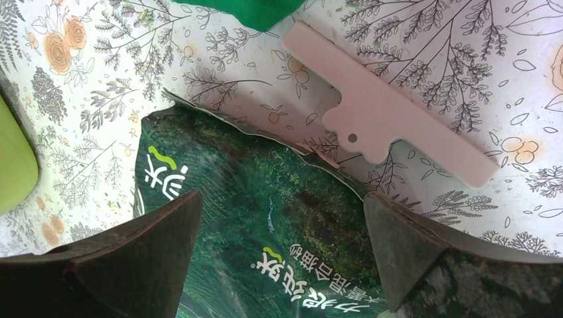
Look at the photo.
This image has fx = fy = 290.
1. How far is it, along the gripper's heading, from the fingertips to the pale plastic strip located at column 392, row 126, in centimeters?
about 4.4 centimeters
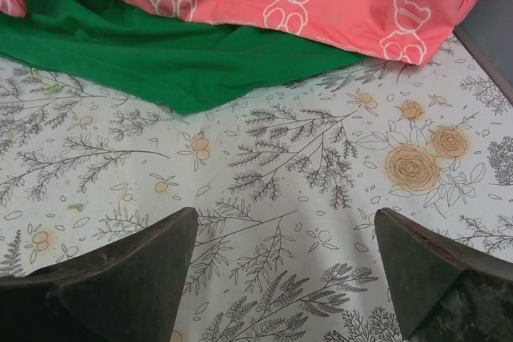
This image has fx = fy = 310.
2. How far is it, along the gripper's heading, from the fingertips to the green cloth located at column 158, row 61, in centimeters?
about 13.9 centimeters
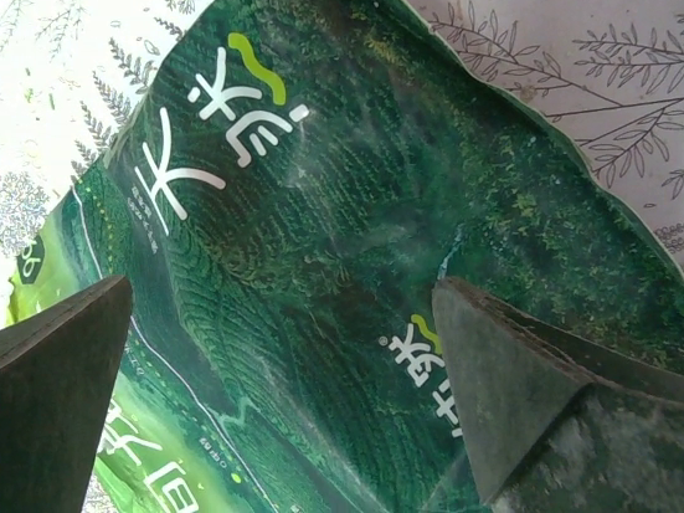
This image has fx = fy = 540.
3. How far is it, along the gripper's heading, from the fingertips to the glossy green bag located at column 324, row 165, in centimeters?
about 3.7 centimeters
